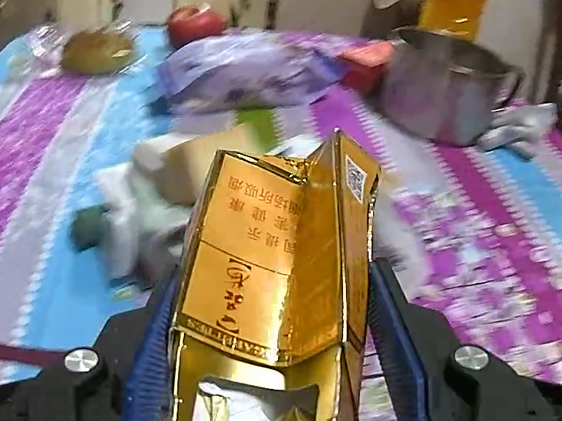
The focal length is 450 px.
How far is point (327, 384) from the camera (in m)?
0.086
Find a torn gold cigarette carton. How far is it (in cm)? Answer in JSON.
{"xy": [271, 295], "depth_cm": 10.5}
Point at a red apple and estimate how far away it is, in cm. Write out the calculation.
Position in the image: (194, 22)
Edge pixels: (167, 31), (219, 13)
Size in the image = √((219 - 167)² + (31 - 13)²) = 55 px
True size ≈ 6.9 cm
Distance = focal length · true size / size in the image = 450 · 6.9 / 55 = 56.5 cm
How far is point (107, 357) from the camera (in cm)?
7.5
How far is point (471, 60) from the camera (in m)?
0.498
